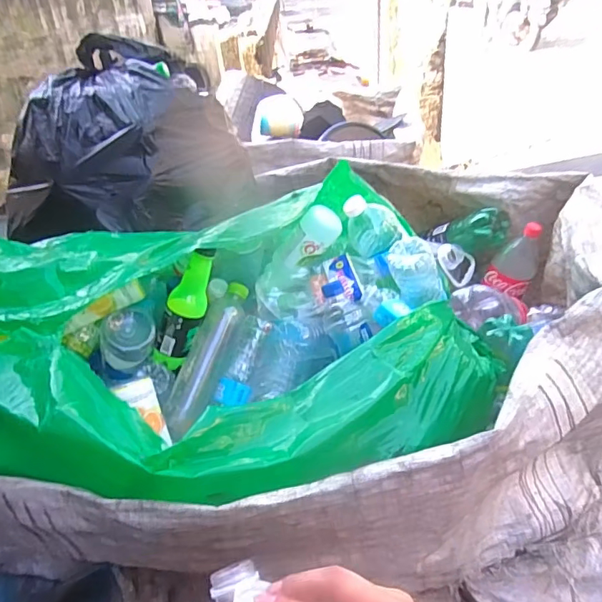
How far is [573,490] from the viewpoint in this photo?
2.246 feet

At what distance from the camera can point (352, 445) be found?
572 millimetres

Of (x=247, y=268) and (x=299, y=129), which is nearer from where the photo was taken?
(x=247, y=268)

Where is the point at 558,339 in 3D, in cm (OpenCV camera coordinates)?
(31.0, 4.6, 59.7)

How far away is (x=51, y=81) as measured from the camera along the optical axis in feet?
2.97

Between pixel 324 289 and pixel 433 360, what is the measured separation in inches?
6.97

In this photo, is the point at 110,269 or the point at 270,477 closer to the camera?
the point at 270,477

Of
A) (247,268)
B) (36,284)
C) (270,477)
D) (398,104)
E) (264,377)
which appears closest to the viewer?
(270,477)

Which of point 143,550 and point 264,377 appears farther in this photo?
point 264,377

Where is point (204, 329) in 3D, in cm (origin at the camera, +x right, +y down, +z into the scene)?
(-14.1, 4.2, 72.3)

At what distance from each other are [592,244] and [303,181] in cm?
66.5

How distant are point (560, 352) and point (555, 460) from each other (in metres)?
0.19

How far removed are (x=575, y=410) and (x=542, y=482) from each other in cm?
16.5

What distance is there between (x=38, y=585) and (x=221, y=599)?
507 millimetres

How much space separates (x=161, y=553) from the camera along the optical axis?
510 mm

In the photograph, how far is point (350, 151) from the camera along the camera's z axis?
1319 mm

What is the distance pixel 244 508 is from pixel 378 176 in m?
0.88

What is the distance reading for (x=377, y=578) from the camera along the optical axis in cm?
54.8

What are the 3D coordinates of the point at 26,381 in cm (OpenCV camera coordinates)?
(-30.4, 8.9, 54.7)

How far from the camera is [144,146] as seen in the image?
2.815 feet

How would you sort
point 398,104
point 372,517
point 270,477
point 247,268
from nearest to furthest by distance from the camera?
point 372,517, point 270,477, point 247,268, point 398,104

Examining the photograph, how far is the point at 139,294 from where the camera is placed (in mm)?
668

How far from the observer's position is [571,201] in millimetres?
913
